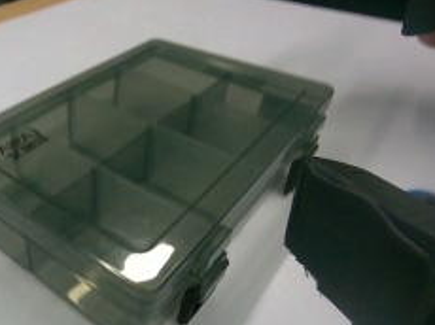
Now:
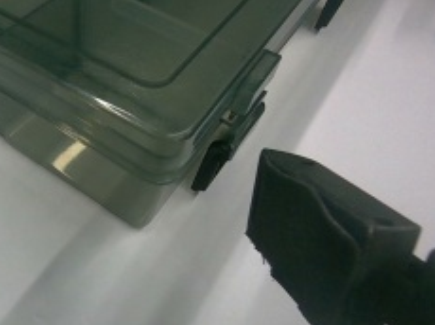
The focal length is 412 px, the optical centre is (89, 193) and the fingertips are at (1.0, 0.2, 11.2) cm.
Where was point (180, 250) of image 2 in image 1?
out of view
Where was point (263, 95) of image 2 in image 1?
[224, 254]
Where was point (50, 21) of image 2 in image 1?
[72, 195]
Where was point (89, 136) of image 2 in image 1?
[93, 282]
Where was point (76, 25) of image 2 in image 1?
[92, 195]
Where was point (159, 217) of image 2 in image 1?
out of view
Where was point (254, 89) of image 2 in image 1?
[211, 253]
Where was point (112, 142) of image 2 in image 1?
[108, 288]
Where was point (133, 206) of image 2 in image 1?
out of view
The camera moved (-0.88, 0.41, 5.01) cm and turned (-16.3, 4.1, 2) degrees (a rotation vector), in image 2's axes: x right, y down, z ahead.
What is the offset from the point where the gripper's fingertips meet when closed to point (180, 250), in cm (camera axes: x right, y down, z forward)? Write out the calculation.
In image 1: out of view, so can't triangulate
Depth by eye ≈ 13.2 cm
Right of the camera = (x - centre x) × depth / focal length = (180 - 89) × 13.2 / 412 = 2.9 cm
Down from the camera = (y - centre y) × depth / focal length = (250 - 193) × 13.2 / 412 = 1.8 cm
Offset = (right, down, depth) - fingertips = (2.9, 1.8, 13.2) - (1.0, 0.2, 11.2) = (1.9, 1.6, 2.0) cm
Would the fingertips close on that exact spot? no
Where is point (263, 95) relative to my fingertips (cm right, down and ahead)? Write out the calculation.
In image 1: (224, 254)
Lens distortion: small
Corrected for the turn = (224, 254) rotated by (16.3, -4.1, -2) degrees = (192, 132)
Shift in x = 192 - 263 = -71 px
Pixels from centre = 192 - 89 = 103 px
Depth = (focal length × move right - pixels from centre × move ahead) / shift = (412 × (-0.88) - 103 × 5.01) / (-71) = (-362.56 - 516.03) / (-71) = -878.59 / (-71) = 12.4 cm
Right of the camera = (x - centre x) × depth / focal length = (263 - 89) × 12.4 / 412 = 5.2 cm
Down from the camera = (y - centre y) × depth / focal length = (95 - 193) × 12.4 / 412 = -2.9 cm
Offset = (right, down, depth) - fingertips = (5.2, -2.9, 12.4) - (1.0, 0.2, 11.2) = (4.2, -3.1, 1.2) cm
Would the fingertips close on that exact spot? no
